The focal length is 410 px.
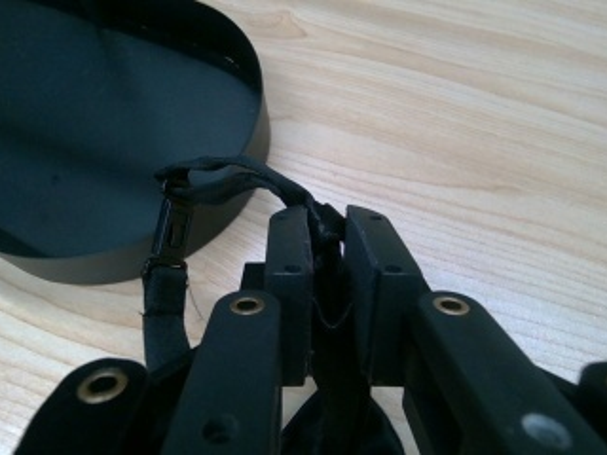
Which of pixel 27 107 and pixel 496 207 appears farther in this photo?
pixel 27 107

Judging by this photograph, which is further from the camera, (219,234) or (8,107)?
(8,107)

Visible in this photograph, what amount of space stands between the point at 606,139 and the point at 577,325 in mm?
97

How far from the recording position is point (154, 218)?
7.33 inches

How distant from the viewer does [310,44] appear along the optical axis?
238 mm

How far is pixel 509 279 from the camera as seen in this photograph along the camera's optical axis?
0.554 feet

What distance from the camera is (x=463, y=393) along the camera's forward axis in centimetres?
5.5

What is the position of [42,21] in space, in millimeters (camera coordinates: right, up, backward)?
(-167, 132, -256)

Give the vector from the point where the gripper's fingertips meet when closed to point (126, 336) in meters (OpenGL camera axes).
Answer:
(-0.077, -0.037, -0.051)

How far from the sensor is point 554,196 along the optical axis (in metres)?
0.186

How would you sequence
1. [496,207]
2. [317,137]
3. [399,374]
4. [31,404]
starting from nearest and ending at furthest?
1. [399,374]
2. [31,404]
3. [496,207]
4. [317,137]

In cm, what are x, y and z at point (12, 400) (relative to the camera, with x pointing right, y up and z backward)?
(-11.2, -6.6, -15.3)

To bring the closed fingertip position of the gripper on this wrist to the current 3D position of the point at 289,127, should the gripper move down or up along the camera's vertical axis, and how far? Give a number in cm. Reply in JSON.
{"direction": "up", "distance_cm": 5.7}

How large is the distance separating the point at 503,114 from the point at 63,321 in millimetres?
225

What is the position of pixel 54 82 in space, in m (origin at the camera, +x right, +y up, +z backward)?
(-0.143, 0.083, -0.231)

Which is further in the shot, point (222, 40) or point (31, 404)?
point (222, 40)

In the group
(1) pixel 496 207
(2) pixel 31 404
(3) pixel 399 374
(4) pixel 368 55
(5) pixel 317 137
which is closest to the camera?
(3) pixel 399 374

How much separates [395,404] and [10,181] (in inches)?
8.05

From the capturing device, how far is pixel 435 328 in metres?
0.066

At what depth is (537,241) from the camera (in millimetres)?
176

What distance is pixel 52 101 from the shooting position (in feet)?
0.733

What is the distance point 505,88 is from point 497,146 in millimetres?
40

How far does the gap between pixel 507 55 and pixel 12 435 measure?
289 mm

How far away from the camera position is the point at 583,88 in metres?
0.214

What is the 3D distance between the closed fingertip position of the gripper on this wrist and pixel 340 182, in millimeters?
86

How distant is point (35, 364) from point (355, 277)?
14.3 cm

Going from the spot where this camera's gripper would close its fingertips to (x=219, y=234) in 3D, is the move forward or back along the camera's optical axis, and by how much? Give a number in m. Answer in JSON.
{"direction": "forward", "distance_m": 0.069}
